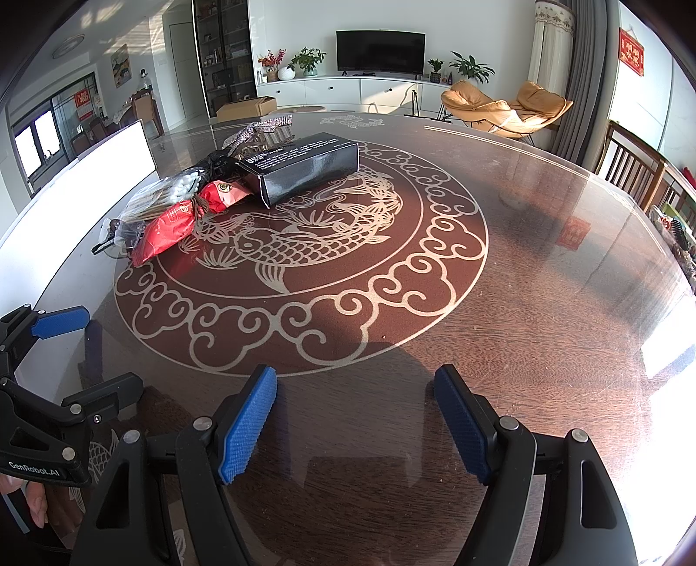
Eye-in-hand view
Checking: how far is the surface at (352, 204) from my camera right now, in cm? Its depth is about 21.3 centimetres.
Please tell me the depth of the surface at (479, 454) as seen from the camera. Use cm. The surface at (479, 454) sits about 6.4 centimetres away.
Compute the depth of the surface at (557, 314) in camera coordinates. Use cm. I'd estimate 14.3 centimetres.
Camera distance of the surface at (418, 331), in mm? The depth is 139 millimetres.
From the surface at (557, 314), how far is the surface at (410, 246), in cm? It's about 11.5 centimetres.
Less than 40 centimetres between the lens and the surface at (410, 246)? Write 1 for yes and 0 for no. 1
